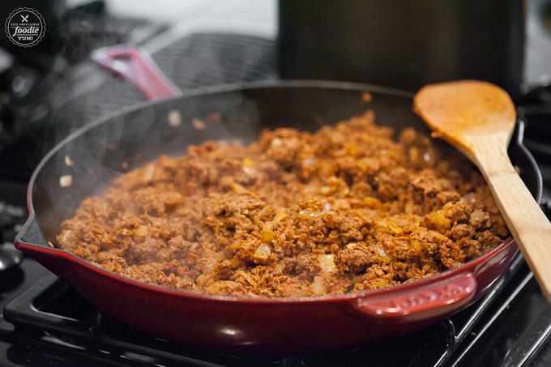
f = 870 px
[request] Along the viewing direction, how far away is the skillet handle at (422, 300)?
[reply] Around 48.0 cm.
[request] Checking: how far is the cast iron skillet at (242, 312) from my camera right now?
[reply] Around 48.2 cm.
[request] What's the straight distance from the cast iron skillet at (242, 312) over to the skillet handle at (422, 300)?
[reply] Around 9.9 cm.
